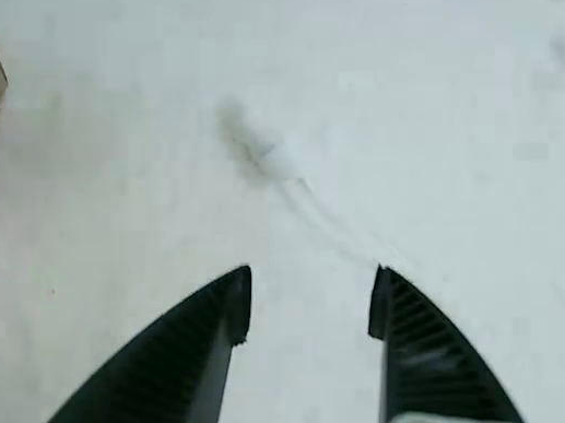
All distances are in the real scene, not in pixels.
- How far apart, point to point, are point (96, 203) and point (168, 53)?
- 9.1 centimeters
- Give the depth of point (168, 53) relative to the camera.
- 27.1 centimeters
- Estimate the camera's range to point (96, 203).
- 24.5 centimeters
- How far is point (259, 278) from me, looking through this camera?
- 26.6 centimeters
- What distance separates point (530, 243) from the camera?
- 33.1 centimeters
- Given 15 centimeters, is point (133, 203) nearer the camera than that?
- no
